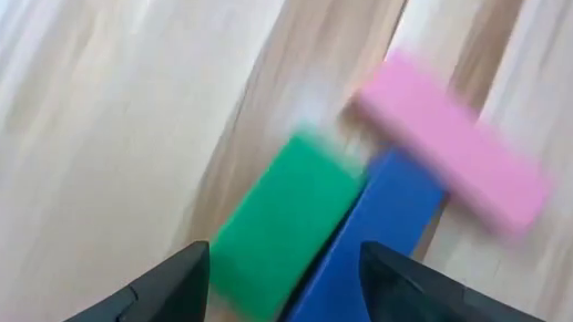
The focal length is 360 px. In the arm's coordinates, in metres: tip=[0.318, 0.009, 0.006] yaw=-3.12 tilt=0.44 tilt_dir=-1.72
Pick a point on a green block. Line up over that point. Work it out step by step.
Green block: at (277, 230)
Spot straight below the gripper: (288, 258)
Gap right in the image ≈ -0.004 m
Gap up in the image ≈ 0.009 m
Image right, in the arm's axes = (cos(yaw), sin(yaw)) = (cos(-3.12), sin(-3.12)) = (-1.000, -0.022)
Image up, in the arm's axes = (-sin(yaw), cos(yaw)) = (0.022, -1.000)
Move = gap right × image right + gap up × image up = -0.004 × (-1.000, -0.022) + 0.009 × (0.022, -1.000) = (0.004, -0.009) m
Goal = tip + move = (0.318, 0.009) + (0.004, -0.009) = (0.322, 0.000) m
Distance to move = √(0.004² + (-0.009)²) = 0.010 m
Lined up before moving (within 0.02 m)? 0.010 < 0.02, so yes
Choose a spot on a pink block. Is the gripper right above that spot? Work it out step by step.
Pink block: at (493, 178)
Spot straight below the gripper: (288, 258)
Gap right in the image ≈ 0.075 m
Gap up in the image ≈ 0.026 m
Image right, in the arm's axes = (cos(yaw), sin(yaw)) = (cos(-3.12), sin(-3.12)) = (-1.000, -0.022)
Image up, in the arm's axes = (-sin(yaw), cos(yaw)) = (0.022, -1.000)
Move = gap right × image right + gap up × image up = 0.075 × (-1.000, -0.022) + 0.026 × (0.022, -1.000) = (-0.074, -0.028) m
Goal = tip + move = (0.318, 0.009) + (-0.074, -0.028) = (0.244, -0.019) m
Distance to move = √((-0.074)² + (-0.028)²) = 0.079 m
Lined up (within 0.02 m)? 0.079 ≥ 0.02, so no
